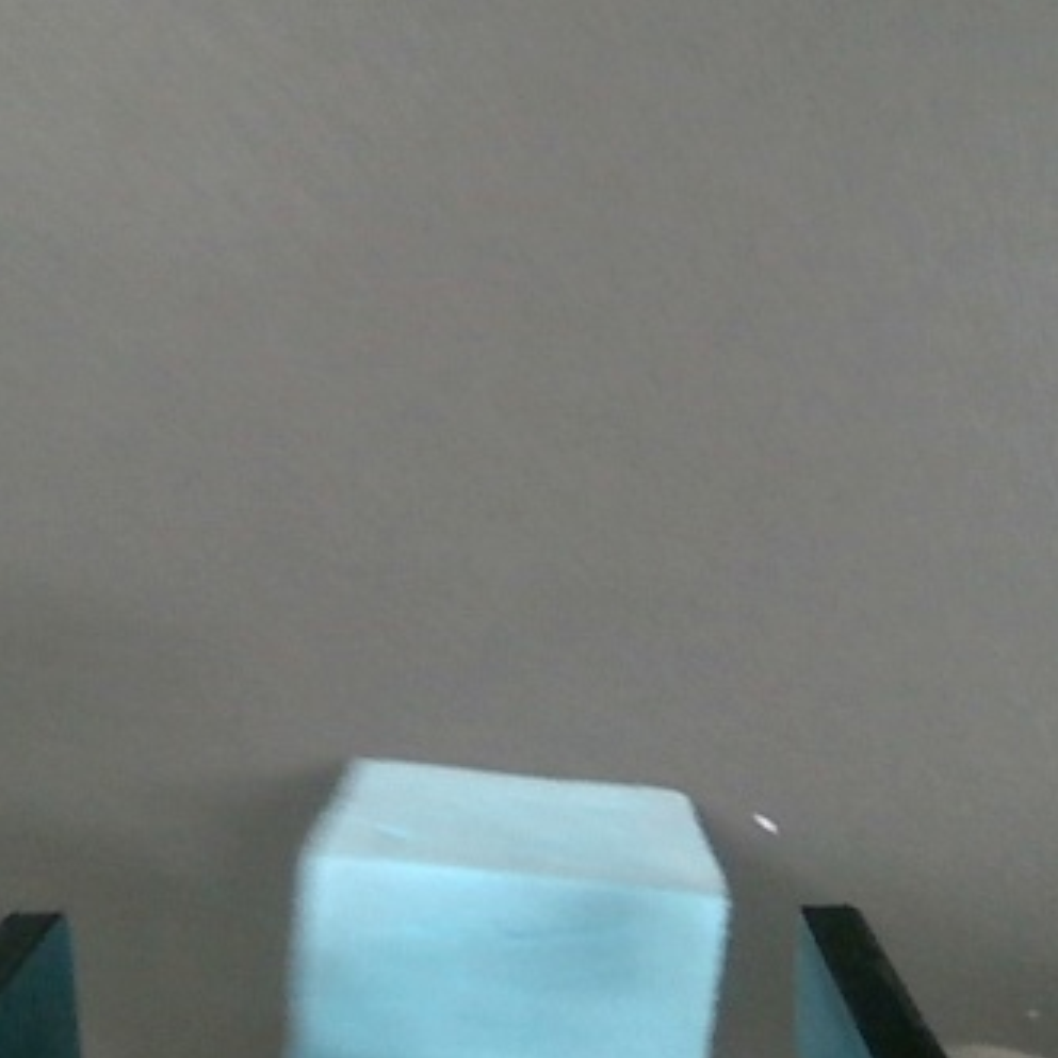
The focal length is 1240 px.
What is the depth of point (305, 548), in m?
0.235
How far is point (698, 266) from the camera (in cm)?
23.1
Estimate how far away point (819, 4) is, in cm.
22.8
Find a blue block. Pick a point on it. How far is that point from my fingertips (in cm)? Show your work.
Where the fingertips would meet: pixel (440, 990), depth ≈ 16.4 cm
Blue block: pixel (500, 1021), depth ≈ 18.5 cm
Forward = object depth - fingertip depth = 18.5 - 16.4 = 2.1 cm
Right of the fingertips ≈ 0.8 cm
Down from the fingertips ≈ 1.2 cm
Distance = √(forward² + right² + down²) = √(2.1² + 0.8² + 1.2²) = 2.5 cm
